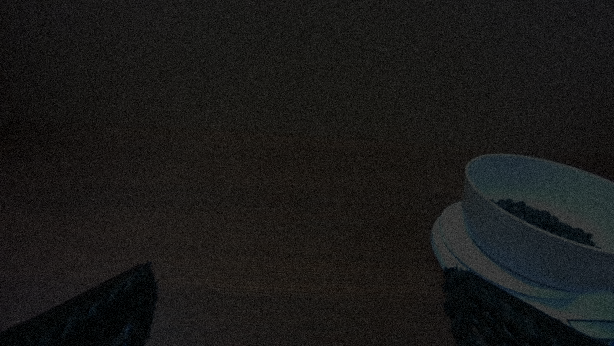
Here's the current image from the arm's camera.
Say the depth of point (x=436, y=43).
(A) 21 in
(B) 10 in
A
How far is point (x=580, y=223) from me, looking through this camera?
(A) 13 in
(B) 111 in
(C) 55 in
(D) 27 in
A
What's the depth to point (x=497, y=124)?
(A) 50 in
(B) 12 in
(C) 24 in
C
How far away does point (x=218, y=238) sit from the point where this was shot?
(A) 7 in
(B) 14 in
B
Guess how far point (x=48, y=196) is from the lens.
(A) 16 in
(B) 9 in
A
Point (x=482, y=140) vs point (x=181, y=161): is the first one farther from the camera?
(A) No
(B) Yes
B
